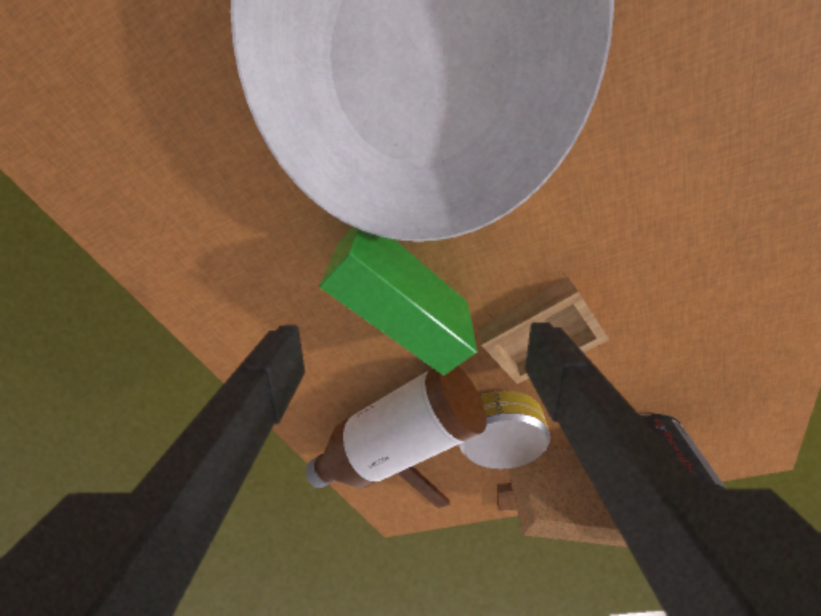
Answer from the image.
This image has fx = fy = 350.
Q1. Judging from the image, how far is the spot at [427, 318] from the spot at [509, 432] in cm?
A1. 16.8 cm.

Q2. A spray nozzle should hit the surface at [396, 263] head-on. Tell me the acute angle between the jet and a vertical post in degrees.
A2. 90 deg.

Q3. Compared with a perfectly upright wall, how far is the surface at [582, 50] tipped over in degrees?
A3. 34 deg.

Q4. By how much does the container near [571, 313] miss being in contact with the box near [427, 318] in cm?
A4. 2.7 cm.

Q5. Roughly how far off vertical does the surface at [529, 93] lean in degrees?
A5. 56 deg.

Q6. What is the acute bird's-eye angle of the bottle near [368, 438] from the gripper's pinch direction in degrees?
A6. 40 deg.

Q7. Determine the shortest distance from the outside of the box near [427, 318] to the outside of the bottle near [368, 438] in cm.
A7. 2.7 cm.

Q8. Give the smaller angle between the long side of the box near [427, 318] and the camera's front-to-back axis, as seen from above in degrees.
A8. 49 deg.

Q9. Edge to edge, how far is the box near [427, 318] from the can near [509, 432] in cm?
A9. 9.2 cm.

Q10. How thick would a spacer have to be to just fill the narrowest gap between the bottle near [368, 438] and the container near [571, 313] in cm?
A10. 3.7 cm.

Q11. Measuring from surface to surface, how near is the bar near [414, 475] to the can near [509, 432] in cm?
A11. 8.3 cm.

